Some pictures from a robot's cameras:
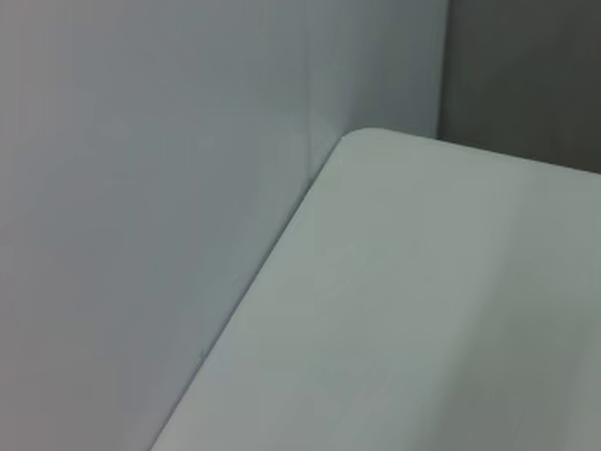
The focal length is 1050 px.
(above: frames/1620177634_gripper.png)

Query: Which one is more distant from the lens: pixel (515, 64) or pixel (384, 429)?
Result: pixel (515, 64)
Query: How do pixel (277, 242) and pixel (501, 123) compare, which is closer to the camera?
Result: pixel (277, 242)
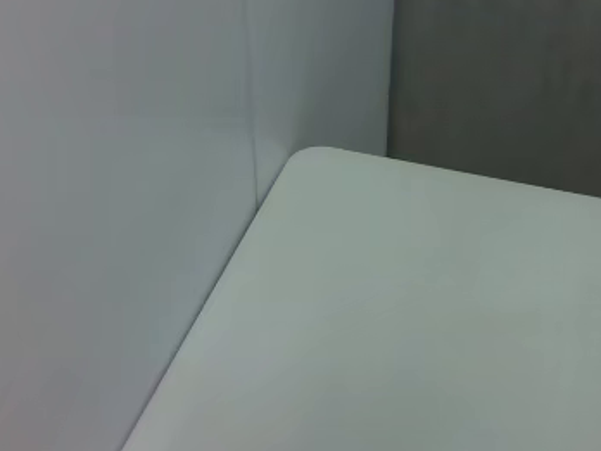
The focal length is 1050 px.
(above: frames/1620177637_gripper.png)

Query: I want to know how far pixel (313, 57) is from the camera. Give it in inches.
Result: 32.8 in
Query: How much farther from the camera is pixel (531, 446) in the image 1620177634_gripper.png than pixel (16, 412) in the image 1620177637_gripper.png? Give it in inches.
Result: 4.7 in
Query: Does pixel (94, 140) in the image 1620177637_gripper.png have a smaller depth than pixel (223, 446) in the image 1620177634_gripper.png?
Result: yes
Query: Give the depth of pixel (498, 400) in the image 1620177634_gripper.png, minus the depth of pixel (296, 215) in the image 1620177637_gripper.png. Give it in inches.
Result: -5.3 in
